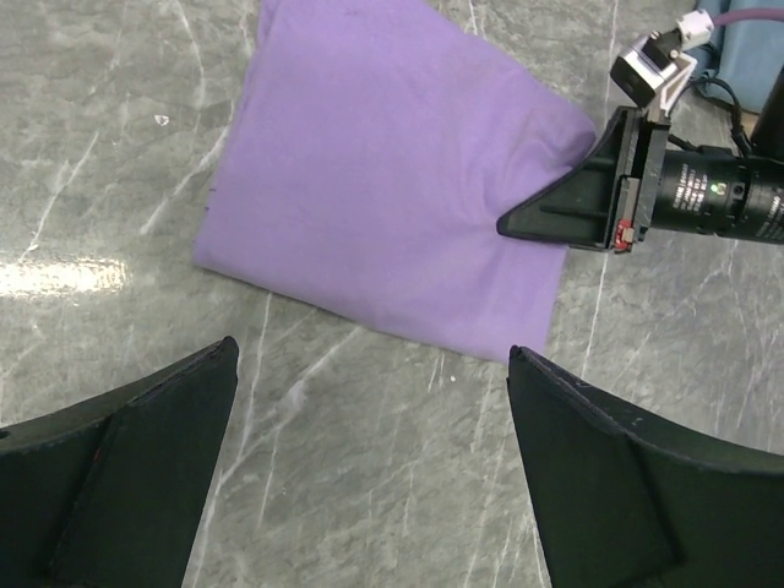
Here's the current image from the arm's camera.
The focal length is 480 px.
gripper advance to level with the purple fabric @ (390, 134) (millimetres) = 221
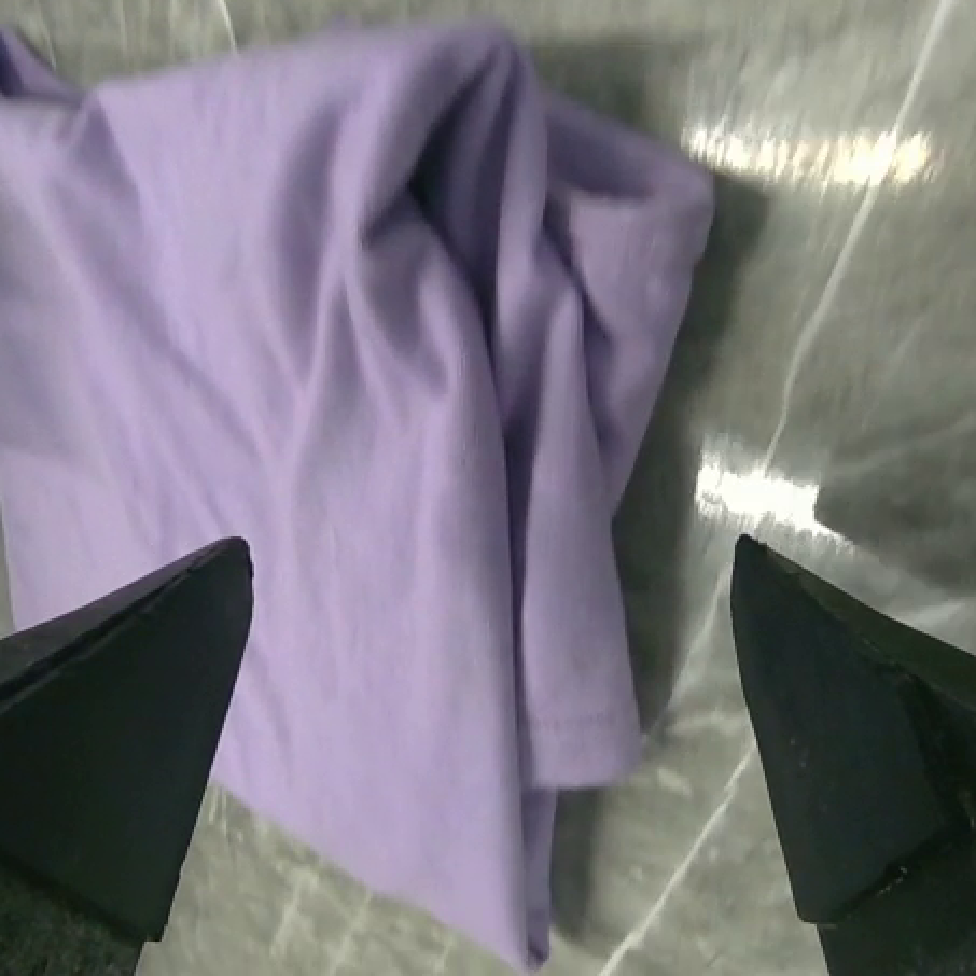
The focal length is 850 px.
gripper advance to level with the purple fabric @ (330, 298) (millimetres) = 56
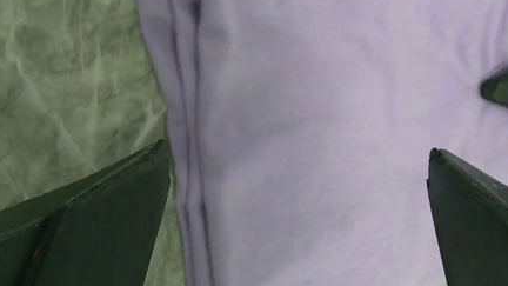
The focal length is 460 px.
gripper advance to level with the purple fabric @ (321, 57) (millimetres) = 79
